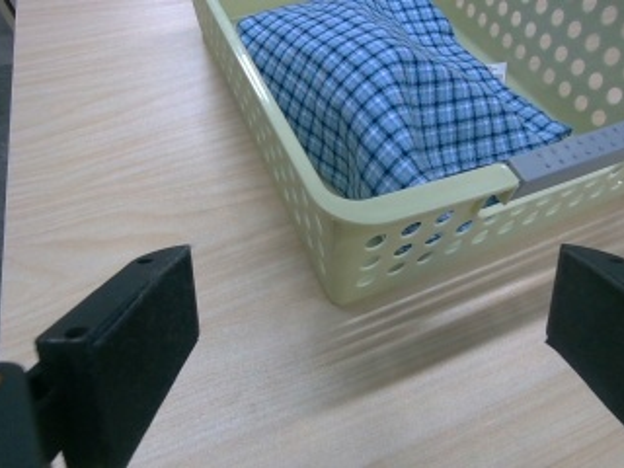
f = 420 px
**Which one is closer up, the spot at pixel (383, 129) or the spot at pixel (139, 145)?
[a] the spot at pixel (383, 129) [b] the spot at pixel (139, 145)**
[a] the spot at pixel (383, 129)

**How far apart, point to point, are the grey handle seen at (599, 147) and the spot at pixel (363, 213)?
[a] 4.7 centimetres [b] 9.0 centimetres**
[b] 9.0 centimetres

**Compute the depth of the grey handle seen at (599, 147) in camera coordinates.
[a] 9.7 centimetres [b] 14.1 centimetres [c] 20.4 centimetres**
[b] 14.1 centimetres

